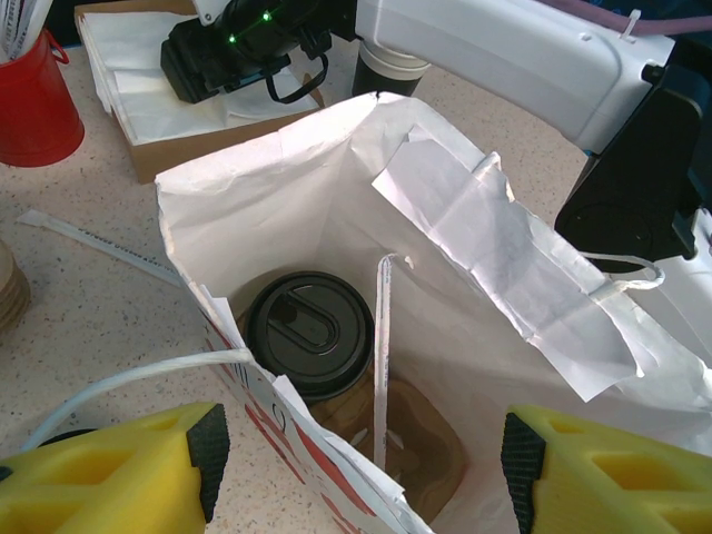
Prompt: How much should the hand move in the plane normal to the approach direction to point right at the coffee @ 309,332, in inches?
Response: 1.4 inches left, 3.8 inches down

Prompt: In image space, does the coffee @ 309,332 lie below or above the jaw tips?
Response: Above

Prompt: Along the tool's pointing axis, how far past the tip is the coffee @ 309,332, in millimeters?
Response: Roughly 167 millimeters

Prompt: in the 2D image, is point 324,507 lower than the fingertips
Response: Yes

